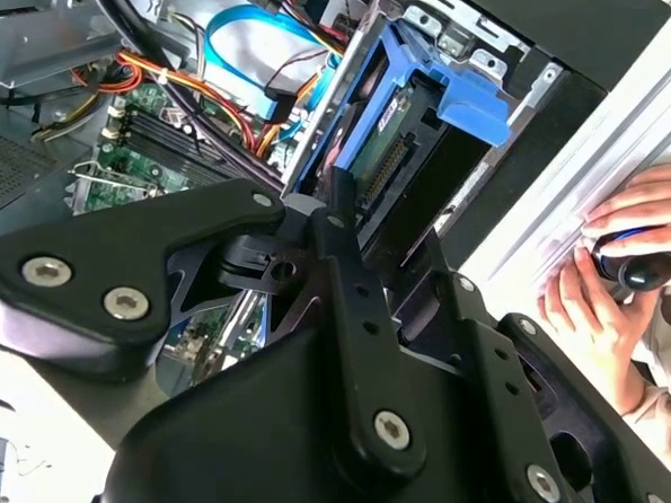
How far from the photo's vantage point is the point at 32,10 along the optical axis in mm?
219

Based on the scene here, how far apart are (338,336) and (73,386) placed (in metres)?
0.04

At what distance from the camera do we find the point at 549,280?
0.43 m

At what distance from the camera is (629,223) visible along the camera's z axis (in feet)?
1.19

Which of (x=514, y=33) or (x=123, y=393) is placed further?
(x=514, y=33)

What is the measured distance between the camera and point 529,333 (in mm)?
114

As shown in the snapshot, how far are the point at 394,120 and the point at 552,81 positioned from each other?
10.0cm

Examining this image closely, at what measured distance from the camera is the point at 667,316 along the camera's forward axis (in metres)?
0.60

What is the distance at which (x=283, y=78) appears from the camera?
0.36m

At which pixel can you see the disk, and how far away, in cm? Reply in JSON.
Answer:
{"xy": [405, 159], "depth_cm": 12.9}

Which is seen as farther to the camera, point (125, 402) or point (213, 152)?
point (213, 152)

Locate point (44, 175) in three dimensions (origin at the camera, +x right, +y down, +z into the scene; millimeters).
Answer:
(-223, -58, 340)

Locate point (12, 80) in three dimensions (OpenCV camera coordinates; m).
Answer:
(-0.165, -0.087, 0.226)

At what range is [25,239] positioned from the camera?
0.227 ft

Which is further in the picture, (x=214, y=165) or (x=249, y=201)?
(x=214, y=165)

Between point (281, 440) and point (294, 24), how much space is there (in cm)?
22.0

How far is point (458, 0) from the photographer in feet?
0.56

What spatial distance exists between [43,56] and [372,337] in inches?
10.59
